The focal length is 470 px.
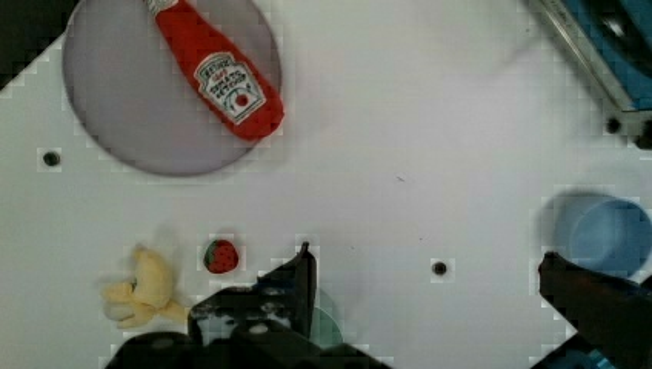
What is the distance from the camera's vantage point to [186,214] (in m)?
0.56

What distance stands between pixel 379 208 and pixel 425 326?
5.80 inches

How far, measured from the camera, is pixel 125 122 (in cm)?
50.5

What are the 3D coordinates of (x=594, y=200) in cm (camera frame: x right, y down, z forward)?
(30.1, 2.5, 55.0)

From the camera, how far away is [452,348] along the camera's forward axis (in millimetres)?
550

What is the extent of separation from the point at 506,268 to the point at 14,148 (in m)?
0.58

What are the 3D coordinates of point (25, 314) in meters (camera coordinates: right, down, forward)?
(-0.351, 0.154, 0.540)

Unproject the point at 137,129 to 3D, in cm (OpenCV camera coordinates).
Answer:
(-20.8, -5.3, 50.6)

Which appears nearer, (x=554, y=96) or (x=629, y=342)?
(x=629, y=342)

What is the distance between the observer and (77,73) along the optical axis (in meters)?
0.50

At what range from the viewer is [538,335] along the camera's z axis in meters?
0.55

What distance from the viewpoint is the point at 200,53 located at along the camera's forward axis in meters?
0.47

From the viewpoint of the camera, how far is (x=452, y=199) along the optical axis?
567mm

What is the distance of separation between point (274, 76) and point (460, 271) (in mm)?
309

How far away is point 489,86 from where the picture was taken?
56.3 centimetres

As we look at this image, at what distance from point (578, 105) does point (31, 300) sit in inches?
26.78

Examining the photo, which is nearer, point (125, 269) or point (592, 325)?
point (592, 325)

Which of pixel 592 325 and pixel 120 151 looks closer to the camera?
pixel 592 325

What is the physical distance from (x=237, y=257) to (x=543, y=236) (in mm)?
360

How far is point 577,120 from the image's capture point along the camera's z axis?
575mm

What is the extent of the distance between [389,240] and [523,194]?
16.9 centimetres
